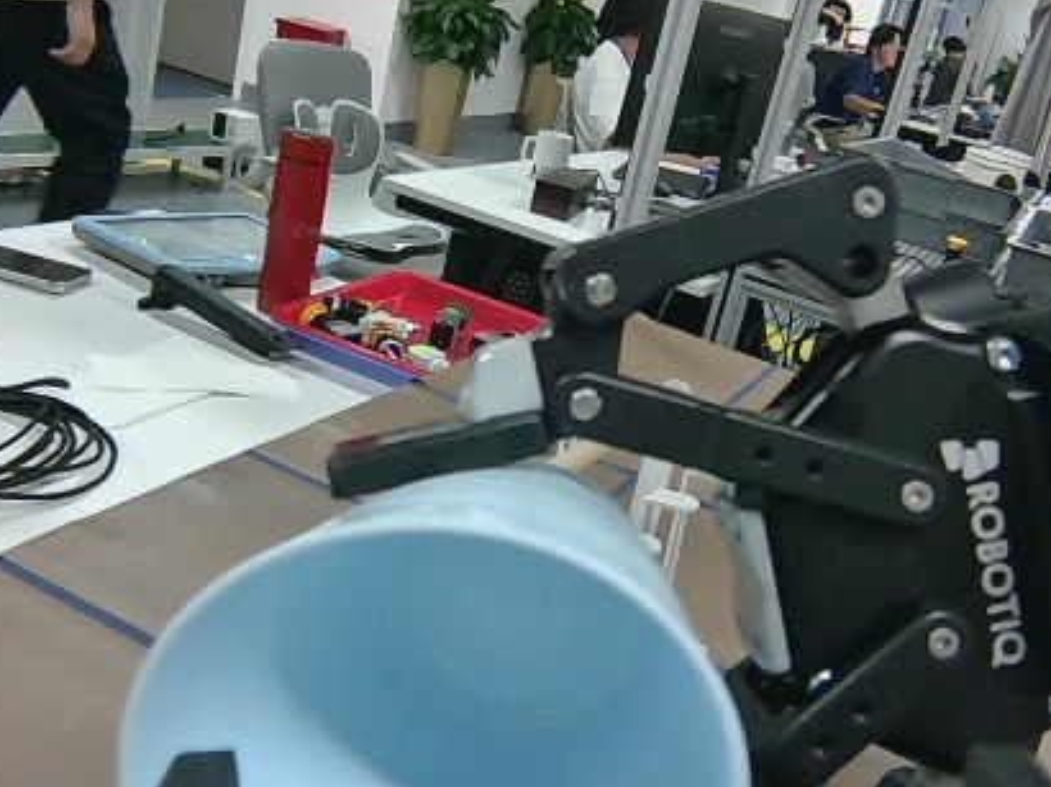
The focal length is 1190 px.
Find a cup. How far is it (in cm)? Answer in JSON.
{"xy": [460, 688], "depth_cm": 21.0}
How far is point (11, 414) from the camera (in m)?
0.947
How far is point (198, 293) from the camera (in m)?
1.183
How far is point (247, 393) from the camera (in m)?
1.050
